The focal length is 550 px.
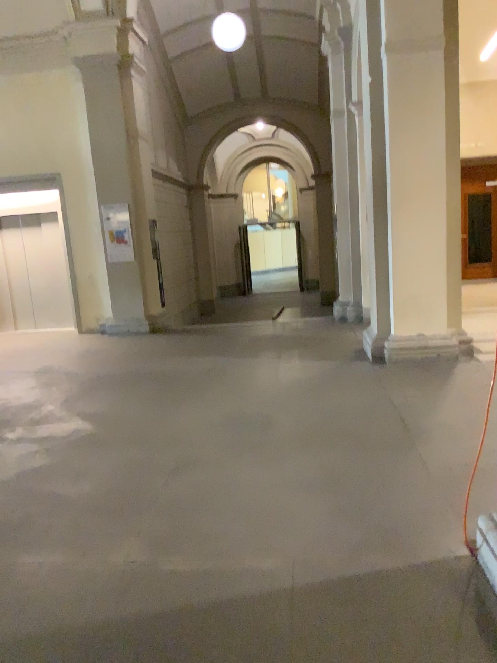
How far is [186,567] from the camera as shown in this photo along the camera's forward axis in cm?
250

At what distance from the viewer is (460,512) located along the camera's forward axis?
8.27ft

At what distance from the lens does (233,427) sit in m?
4.28

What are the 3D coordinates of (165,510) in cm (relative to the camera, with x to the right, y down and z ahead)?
(-45, 103, 303)

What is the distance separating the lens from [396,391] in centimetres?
482

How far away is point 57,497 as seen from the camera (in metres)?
3.28

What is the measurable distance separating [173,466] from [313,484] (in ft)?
3.15

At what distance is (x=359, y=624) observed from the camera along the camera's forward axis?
2.06 m

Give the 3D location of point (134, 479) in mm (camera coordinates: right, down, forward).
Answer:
(-709, 974, 3457)

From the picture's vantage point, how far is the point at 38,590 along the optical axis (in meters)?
2.41

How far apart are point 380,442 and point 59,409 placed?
2.88 metres

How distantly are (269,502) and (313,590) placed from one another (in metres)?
0.79

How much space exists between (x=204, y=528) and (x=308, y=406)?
199 centimetres

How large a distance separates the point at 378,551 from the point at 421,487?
2.26 ft

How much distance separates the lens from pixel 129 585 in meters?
2.40

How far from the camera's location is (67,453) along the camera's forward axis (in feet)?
13.0

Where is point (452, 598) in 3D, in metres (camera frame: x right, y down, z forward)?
(0.81, 1.07, 2.15)
